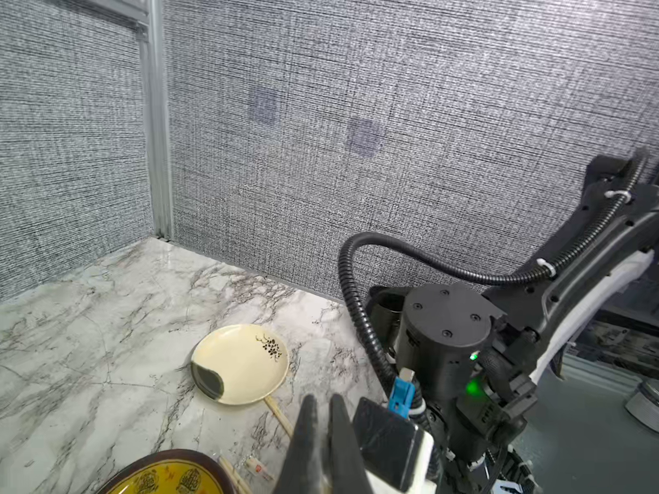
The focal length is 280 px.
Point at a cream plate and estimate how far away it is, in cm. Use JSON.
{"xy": [239, 357], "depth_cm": 44.3}
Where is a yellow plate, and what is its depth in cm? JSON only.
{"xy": [174, 470], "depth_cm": 6.9}
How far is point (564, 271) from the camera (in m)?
0.262
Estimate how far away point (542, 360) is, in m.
0.283
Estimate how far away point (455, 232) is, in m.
0.584
